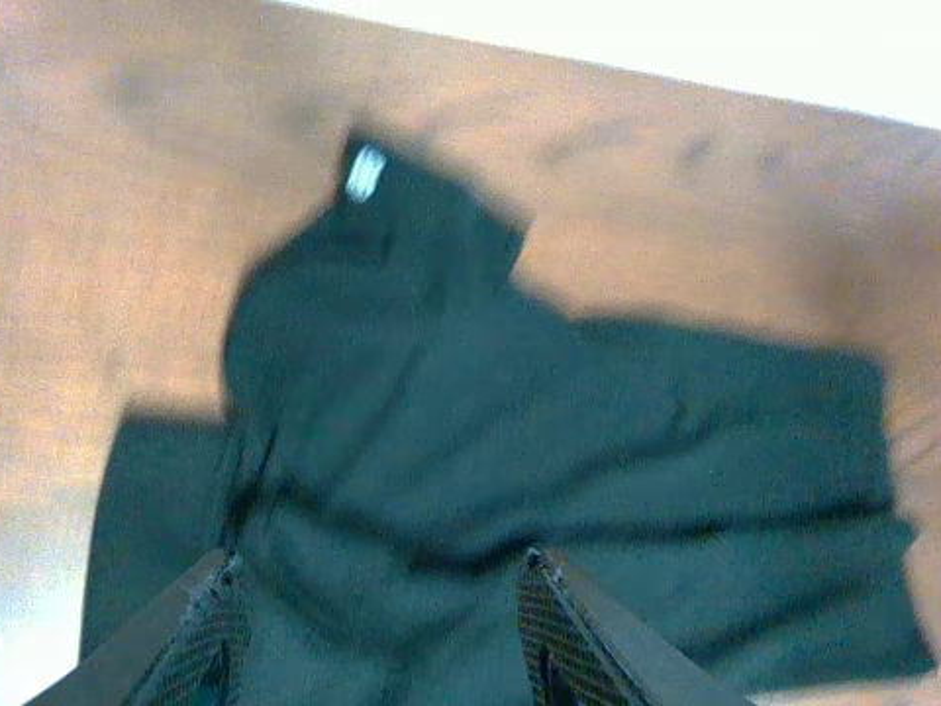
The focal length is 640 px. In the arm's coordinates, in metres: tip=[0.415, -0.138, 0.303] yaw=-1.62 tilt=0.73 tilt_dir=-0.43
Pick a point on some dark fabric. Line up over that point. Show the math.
Dark fabric: at (465, 428)
Where the gripper would land: (223, 508)
Offset right in the picture ≈ 0.159 m
Offset up in the picture ≈ 0.055 m
Picture right, in the arm's axes = (cos(yaw), sin(yaw)) = (cos(-1.62), sin(-1.62)) = (-0.049, -0.999)
Picture up, in the arm's axes = (-sin(yaw), cos(yaw)) = (0.999, -0.049)
Move = offset right × picture right + offset up × picture up = 0.159 × (-0.049, -0.999) + 0.055 × (0.999, -0.049) = (0.047, -0.162) m
New position = tip + move = (0.415, -0.138) + (0.047, -0.162) = (0.462, -0.300) m
Distance to move = √(0.047² + (-0.162)²) = 0.169 m
Lined up before the move (within 0.02 m)? 0.169 ≥ 0.02, so no
